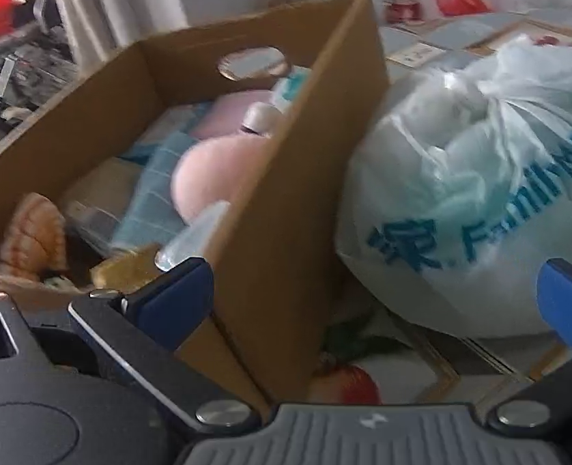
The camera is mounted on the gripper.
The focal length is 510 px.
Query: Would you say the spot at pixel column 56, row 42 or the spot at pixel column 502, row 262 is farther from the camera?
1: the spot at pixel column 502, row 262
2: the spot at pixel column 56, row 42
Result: 2
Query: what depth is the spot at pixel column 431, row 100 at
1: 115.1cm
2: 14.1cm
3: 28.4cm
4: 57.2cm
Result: 3
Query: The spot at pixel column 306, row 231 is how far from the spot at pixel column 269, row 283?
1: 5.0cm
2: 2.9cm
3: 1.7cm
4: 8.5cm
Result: 1
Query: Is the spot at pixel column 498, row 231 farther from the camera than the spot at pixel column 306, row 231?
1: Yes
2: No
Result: 2
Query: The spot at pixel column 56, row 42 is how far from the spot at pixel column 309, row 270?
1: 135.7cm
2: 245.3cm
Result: 2
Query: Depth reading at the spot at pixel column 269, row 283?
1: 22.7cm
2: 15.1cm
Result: 1
